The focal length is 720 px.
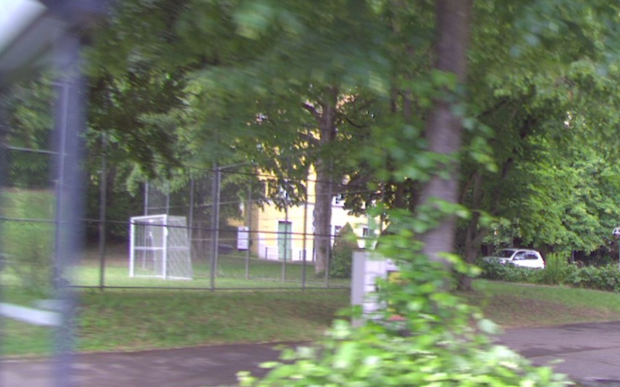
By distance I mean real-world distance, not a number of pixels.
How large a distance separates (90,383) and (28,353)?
7.21 feet

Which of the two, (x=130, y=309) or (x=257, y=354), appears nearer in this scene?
(x=257, y=354)

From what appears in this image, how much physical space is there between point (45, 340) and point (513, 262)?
2673 cm

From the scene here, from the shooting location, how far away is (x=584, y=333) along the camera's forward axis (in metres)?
13.4

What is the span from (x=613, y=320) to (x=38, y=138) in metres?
12.6

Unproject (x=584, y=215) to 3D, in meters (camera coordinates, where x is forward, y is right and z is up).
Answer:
(50.37, 19.94, -1.46)

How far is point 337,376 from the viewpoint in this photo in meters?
5.23

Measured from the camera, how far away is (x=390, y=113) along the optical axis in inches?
236

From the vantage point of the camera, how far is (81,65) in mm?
2800

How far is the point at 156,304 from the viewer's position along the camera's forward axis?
40.5ft

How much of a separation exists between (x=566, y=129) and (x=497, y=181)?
609cm

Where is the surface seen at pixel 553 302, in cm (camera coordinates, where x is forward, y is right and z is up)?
(1784, 629, -270)

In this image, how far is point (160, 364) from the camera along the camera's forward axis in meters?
8.80

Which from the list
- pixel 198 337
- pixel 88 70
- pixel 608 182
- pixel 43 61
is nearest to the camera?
pixel 88 70

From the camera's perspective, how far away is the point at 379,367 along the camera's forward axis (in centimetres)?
515

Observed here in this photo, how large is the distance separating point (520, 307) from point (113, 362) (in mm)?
10670

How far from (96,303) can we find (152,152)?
1772cm

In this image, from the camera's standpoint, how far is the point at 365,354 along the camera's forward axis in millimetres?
5536

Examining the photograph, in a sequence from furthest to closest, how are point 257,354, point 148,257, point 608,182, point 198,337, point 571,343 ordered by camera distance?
point 608,182
point 148,257
point 571,343
point 198,337
point 257,354

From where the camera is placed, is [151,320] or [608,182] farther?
[608,182]

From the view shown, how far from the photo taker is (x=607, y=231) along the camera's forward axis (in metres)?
52.8

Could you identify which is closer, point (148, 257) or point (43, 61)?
point (43, 61)

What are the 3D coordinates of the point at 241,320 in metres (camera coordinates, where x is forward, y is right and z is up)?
(12.22, -1.14, -2.07)
